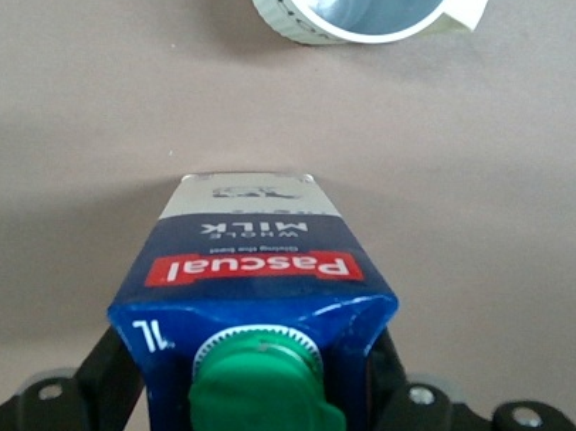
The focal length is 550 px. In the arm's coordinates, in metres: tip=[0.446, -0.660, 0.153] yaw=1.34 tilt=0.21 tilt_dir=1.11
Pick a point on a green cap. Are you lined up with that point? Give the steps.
Green cap: pixel (258, 404)
Where the gripper would land: (250, 359)
Gap right in the picture ≈ -0.005 m
Gap up in the picture ≈ 0.017 m (measured in the arm's xy plane; from this camera angle, the point appears below the landing spot)
Picture right, in the arm's axes = (cos(yaw), sin(yaw)) = (cos(1.34), sin(1.34)) = (0.229, 0.973)
Picture up, in the arm's axes = (-sin(yaw), cos(yaw)) = (-0.973, 0.229)
Move = gap right × picture right + gap up × picture up = -0.005 × (0.229, 0.973) + 0.017 × (-0.973, 0.229) = (-0.018, -0.001) m
Goal = tip + move = (0.446, -0.660) + (-0.018, -0.001) = (0.428, -0.661) m
Length of the move = √((-0.018)² + (-0.001)²) = 0.018 m
Lined up (within 0.02 m)? 0.018 < 0.02, so yes
